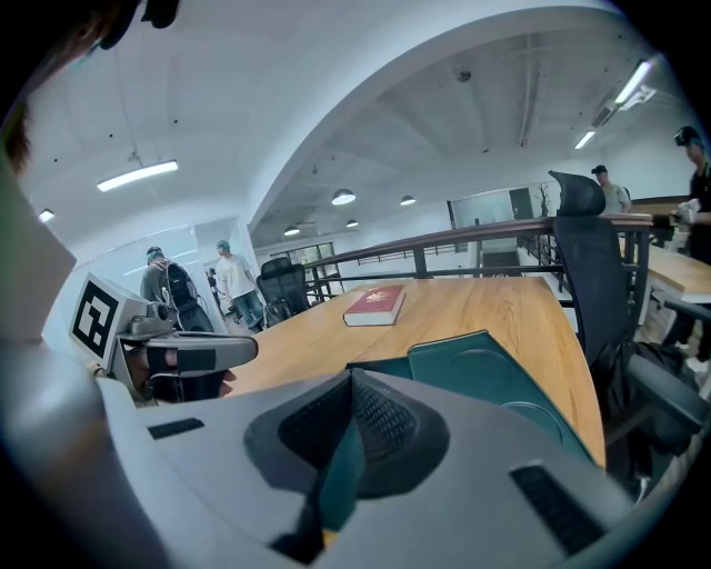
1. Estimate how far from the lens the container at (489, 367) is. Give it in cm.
17.1 cm.
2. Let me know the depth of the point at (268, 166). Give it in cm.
181.5 cm.
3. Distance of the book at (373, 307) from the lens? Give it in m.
0.548 m.
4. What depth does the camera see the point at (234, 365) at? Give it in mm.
140 mm.
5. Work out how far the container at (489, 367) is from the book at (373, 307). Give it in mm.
395 mm.
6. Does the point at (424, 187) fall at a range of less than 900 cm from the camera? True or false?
True.
